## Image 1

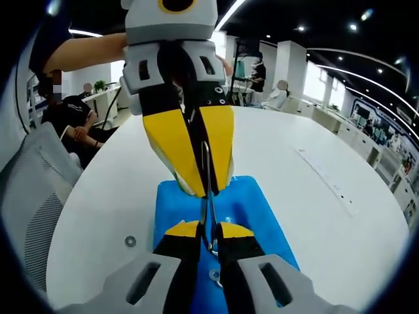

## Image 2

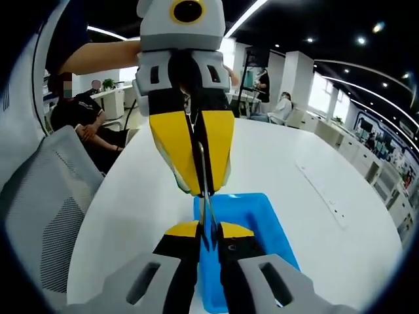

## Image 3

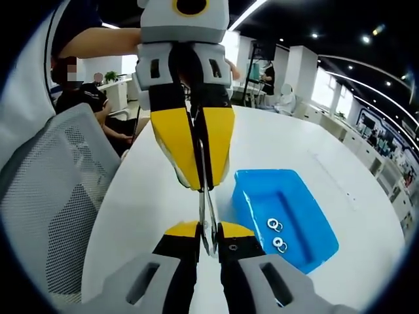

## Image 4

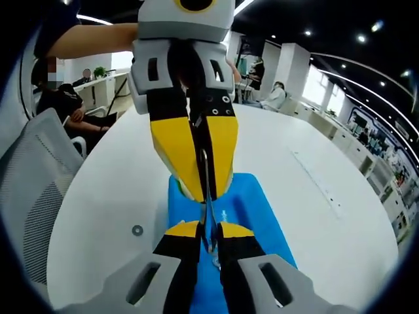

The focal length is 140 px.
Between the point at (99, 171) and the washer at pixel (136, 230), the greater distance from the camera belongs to the point at (99, 171).
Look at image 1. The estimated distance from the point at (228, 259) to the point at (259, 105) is 92.4 inches.
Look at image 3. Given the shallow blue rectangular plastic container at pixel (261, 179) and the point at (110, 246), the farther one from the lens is the shallow blue rectangular plastic container at pixel (261, 179).
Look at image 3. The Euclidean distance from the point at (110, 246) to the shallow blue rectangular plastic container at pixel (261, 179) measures 10.0 inches.
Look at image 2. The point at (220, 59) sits 4.2 inches from the camera.
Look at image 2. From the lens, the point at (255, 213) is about 9.1 inches away.
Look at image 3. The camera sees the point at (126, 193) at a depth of 7.9 inches.
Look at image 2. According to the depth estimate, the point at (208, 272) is 5.8 inches from the camera.
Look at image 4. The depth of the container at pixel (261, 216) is 6.4 inches.
